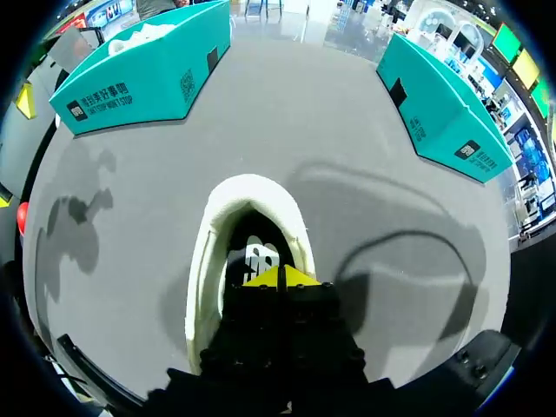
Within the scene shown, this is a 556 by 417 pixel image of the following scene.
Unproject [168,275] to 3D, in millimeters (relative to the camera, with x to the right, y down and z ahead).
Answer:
(-122, 82, 161)

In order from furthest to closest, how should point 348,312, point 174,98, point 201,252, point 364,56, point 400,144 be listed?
point 364,56
point 400,144
point 174,98
point 348,312
point 201,252

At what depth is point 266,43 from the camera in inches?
13.89

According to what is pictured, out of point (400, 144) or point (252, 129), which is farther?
point (400, 144)

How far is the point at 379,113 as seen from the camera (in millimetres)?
287

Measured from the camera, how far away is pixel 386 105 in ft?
0.991

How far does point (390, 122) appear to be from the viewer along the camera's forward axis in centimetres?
28.3

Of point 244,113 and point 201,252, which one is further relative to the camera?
point 244,113

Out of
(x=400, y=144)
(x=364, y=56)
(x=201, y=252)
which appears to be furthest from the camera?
(x=364, y=56)

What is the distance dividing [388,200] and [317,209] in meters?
0.108

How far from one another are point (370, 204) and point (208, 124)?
24.6cm

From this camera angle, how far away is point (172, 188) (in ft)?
0.645

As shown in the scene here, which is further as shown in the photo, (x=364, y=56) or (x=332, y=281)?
(x=364, y=56)

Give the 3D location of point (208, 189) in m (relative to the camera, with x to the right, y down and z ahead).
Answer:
(-0.083, -0.012, 0.200)

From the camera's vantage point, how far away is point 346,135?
252 millimetres

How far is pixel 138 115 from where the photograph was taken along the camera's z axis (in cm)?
20.8

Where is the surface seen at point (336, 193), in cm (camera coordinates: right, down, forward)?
(6.8, -0.9, 21.6)

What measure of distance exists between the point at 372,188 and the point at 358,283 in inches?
4.89

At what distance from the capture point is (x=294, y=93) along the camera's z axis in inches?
10.83

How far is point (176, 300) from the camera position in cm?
15.3

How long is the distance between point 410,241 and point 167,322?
1.051 feet

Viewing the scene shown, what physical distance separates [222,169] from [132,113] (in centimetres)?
20.0

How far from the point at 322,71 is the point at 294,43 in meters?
0.169
